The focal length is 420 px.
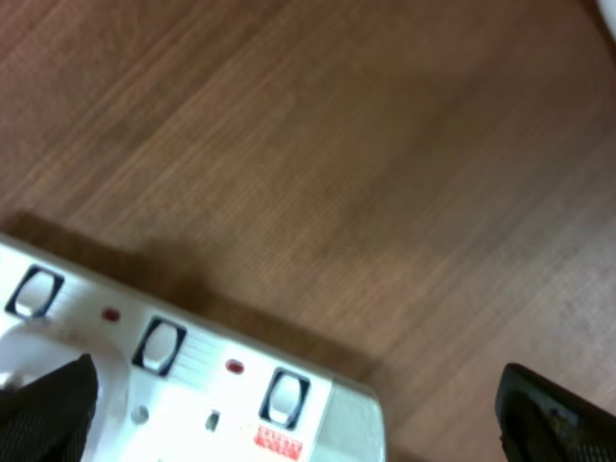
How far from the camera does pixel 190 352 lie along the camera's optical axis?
0.17 m

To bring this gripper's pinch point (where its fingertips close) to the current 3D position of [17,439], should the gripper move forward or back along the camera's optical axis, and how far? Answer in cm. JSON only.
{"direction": "back", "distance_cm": 2.7}

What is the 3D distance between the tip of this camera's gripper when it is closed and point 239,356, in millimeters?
79

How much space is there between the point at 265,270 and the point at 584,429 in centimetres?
13.6

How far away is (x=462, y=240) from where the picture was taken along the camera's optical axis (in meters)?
0.19

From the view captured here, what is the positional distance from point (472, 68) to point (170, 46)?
0.454 feet

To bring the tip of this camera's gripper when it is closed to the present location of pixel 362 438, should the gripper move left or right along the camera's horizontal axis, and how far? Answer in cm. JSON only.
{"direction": "right", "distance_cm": 2.4}

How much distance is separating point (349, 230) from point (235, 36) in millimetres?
102

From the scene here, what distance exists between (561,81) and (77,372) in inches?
8.64

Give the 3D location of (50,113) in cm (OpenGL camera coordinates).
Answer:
(-11.7, 5.3, -18.5)

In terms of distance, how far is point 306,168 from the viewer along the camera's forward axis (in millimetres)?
188

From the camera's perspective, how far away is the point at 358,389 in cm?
17.5

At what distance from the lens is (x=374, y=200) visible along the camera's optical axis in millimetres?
189

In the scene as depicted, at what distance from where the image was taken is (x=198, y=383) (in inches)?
6.39

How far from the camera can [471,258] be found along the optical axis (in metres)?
0.19

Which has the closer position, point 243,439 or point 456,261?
point 243,439

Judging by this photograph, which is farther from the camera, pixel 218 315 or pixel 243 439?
pixel 218 315

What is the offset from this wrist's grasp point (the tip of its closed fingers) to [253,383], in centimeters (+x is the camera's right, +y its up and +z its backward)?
(-1.9, -2.6, -7.1)

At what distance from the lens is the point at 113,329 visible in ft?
0.53

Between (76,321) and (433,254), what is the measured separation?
0.502ft

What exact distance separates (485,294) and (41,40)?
233 millimetres

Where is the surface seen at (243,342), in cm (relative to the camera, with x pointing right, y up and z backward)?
(-2.7, -4.6, -17.1)

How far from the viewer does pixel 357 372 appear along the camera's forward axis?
0.618 feet

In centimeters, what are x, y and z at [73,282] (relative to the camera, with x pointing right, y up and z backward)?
(-9.5, -2.1, -16.6)
